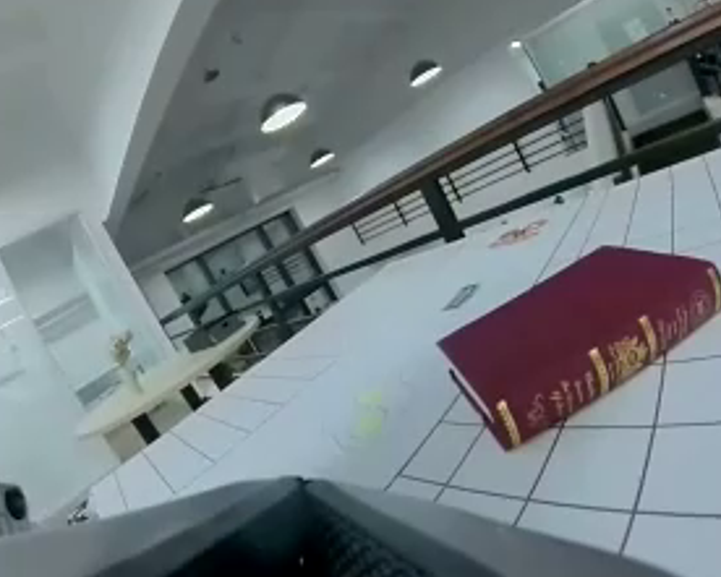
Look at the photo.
### Tell me how far into the scene point <77, 176> sits, measured from the camera. Use meters. Digits only.
3.17

### How far does the camera sit from point <95, 129>? Use meters. Digits only.
2.64

### Compute the norm of the vector from point <594, 419> to point <77, 176>. Use meters. Digits only.
4.29

### How far away from the viewer does point <500, 364> sit? Use meters. Digits only.
0.32

### how far apart point <95, 129> and point <150, 382>
Use meters. Digits only.
2.38

### In the actual world, point <192, 178> is how far from point <500, 364>? Use meters. Digits only.
5.52

### camera to point <150, 382> longer than camera to point <594, 419>? Yes or no?
Yes.

